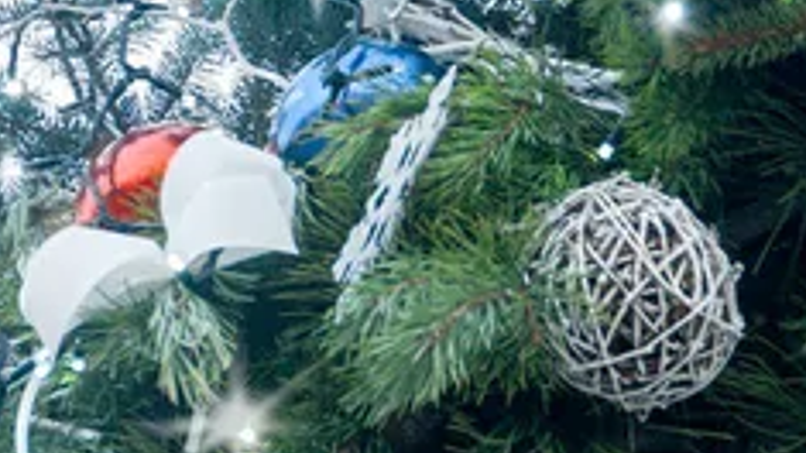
To fit around the white wicker ball ornament at pixel (636, 296), the fingers should spread 0.12 metres.
The blue ornament at pixel (344, 90) sits 1.82 metres from the camera.
